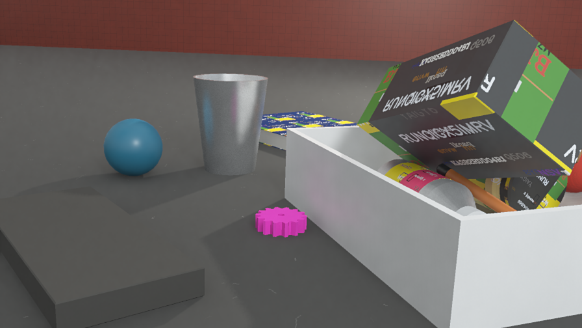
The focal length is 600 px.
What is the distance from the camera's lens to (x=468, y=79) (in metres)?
0.428

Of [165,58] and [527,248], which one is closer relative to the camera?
[527,248]

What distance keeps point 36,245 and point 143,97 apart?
96.4 centimetres

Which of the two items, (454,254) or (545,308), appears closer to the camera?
(454,254)

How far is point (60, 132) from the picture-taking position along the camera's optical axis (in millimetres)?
944

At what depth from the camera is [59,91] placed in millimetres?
1416

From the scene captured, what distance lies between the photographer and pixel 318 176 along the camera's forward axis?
550 mm

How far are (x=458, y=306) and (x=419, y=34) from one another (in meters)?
2.575

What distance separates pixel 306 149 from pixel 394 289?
187mm

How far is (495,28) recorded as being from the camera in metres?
0.440

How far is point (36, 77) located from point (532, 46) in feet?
5.107

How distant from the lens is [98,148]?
846mm

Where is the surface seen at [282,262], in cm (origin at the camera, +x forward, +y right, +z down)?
(47.3, -0.7, 7.7)

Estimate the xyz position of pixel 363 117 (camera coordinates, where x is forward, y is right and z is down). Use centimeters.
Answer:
(56.4, 6.8, -4.3)

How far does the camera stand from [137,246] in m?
0.439

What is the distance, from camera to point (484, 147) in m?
0.468

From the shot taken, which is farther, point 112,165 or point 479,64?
point 112,165

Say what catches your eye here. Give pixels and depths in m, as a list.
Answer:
- box (482,108): 0.415 m
- gear (280,222): 0.528 m
- cup (230,120): 0.701 m
- ball (132,147): 0.671 m
